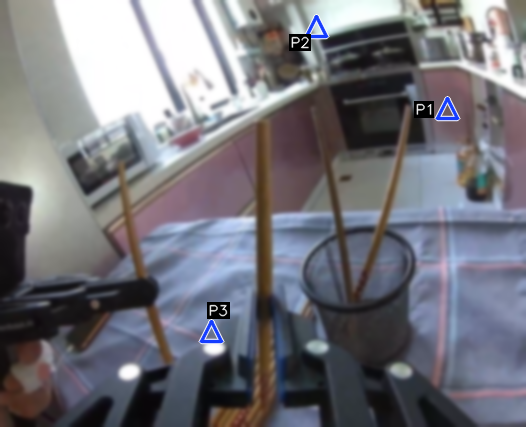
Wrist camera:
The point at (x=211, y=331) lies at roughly 0.3 m from the camera.
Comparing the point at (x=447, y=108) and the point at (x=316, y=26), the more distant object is the point at (x=316, y=26).
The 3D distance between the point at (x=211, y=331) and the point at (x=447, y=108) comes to 2.3 m.
